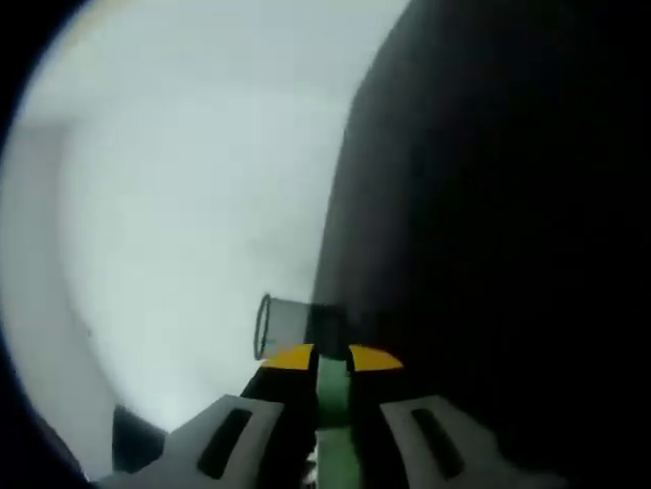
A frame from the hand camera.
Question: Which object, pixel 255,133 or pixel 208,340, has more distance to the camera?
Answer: The more distant is pixel 208,340.

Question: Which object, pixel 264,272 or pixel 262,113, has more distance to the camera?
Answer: The more distant is pixel 264,272.

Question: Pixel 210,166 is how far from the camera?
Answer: Maybe 602 millimeters.

